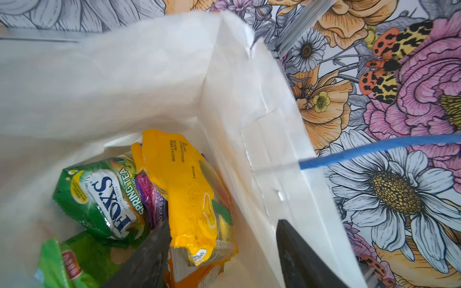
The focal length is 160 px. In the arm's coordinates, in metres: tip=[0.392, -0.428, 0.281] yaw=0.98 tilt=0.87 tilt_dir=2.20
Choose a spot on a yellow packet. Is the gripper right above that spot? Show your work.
Yellow packet: pixel (190, 189)
Where the gripper would land: (195, 219)
Offset right in the picture: about -0.005 m
Offset up in the picture: about 0.026 m
Picture right, in the arm's axes = (cos(yaw), sin(yaw)) = (cos(0.98), sin(0.98)) = (0.557, 0.830)
Picture up, in the arm's axes = (-sin(yaw), cos(yaw)) = (-0.830, 0.557)
Move = offset right * picture right + offset up * picture up = -0.005 * (0.557, 0.830) + 0.026 * (-0.830, 0.557) = (-0.024, 0.010) m
Goal = tip + move = (0.392, -0.428) + (-0.024, 0.010) = (0.368, -0.418) m
Distance to move = sqrt((-0.024)^2 + 0.010^2) = 0.026 m
Lined up (within 0.02 m)? 0.026 >= 0.02, so no
